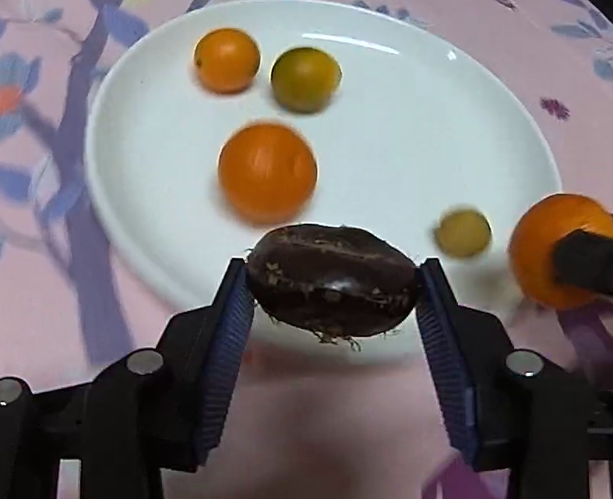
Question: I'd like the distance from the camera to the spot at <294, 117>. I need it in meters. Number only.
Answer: 0.275

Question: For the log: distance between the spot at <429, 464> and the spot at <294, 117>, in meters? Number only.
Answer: 0.201

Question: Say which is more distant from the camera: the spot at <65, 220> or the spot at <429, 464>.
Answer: spot at <65, 220>

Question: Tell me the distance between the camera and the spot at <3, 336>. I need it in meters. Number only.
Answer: 0.177

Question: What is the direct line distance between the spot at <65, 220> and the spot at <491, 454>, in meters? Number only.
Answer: 0.209

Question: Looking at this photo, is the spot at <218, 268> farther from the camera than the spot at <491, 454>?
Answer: yes

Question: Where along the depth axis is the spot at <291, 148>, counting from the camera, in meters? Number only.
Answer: 0.207

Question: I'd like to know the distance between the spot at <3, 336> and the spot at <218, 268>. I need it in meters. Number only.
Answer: 0.104

